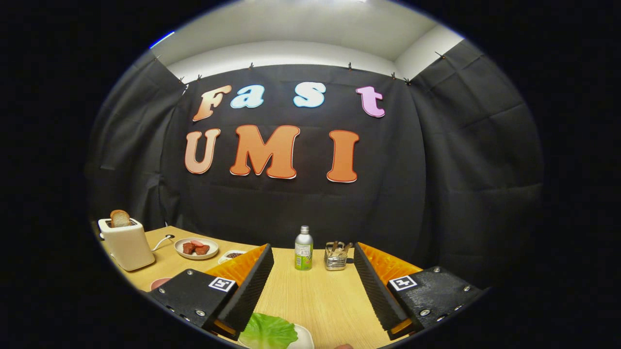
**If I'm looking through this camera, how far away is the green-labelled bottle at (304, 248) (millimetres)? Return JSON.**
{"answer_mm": 477}

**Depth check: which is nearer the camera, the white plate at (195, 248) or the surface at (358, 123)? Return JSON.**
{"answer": "white plate at (195, 248)"}

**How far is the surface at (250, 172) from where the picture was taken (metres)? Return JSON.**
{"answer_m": 0.806}

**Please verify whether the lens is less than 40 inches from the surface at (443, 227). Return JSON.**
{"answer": true}

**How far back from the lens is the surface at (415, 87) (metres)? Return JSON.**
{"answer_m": 0.826}

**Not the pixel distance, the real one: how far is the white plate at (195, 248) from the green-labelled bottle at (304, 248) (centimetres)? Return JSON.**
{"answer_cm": 46.6}

